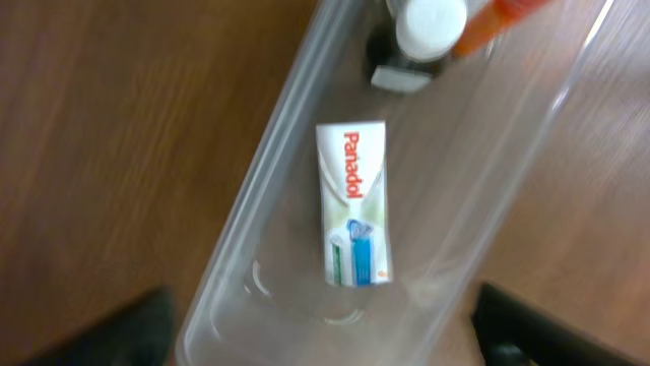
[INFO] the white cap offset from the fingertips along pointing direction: 0.099 meters
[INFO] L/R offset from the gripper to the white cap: Right by 0.050 meters
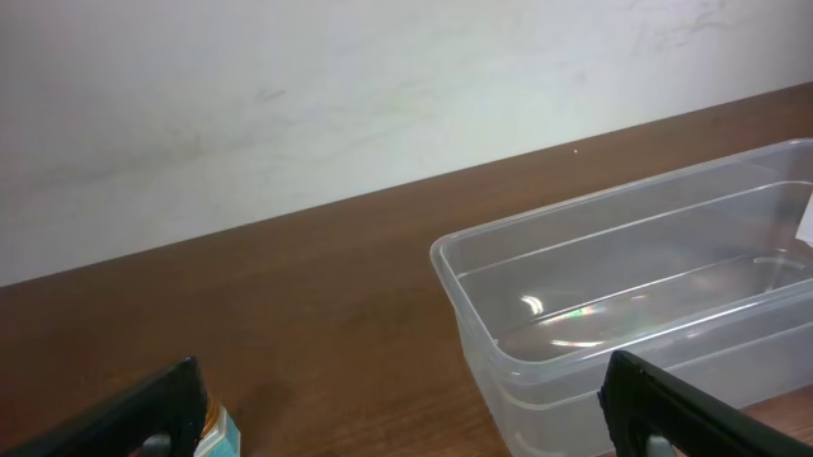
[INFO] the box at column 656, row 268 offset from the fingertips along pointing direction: 0.225 meters
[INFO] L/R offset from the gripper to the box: Right by 0.209 meters
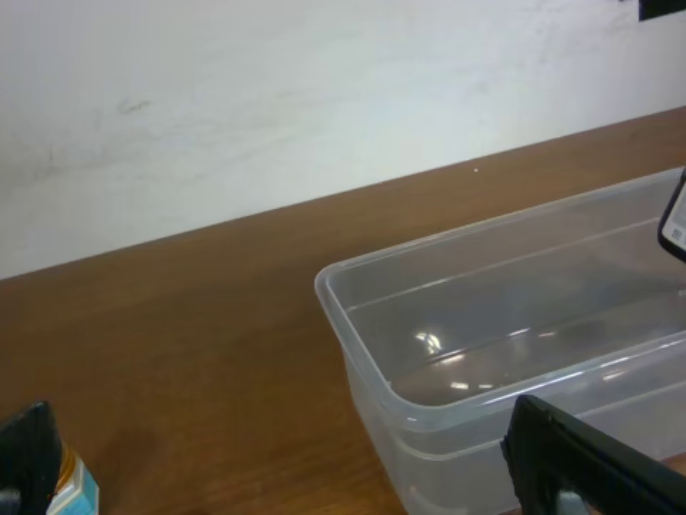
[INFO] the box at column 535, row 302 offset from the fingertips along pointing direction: 0.220 meters
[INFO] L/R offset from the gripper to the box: Right by 0.182 meters
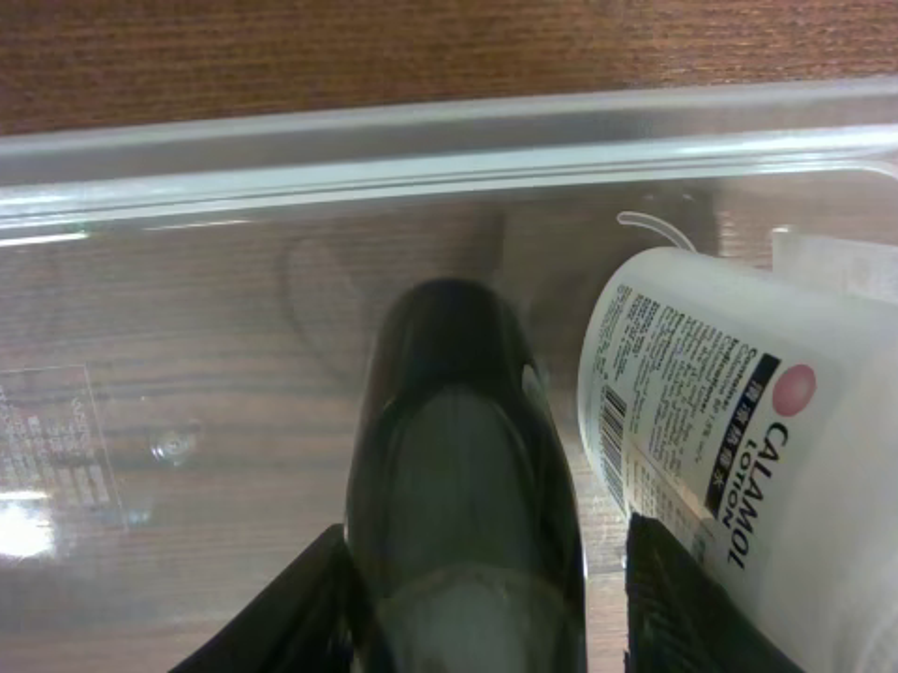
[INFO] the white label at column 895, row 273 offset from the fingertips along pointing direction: 0.080 meters
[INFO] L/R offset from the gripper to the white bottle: Right by 0.040 meters
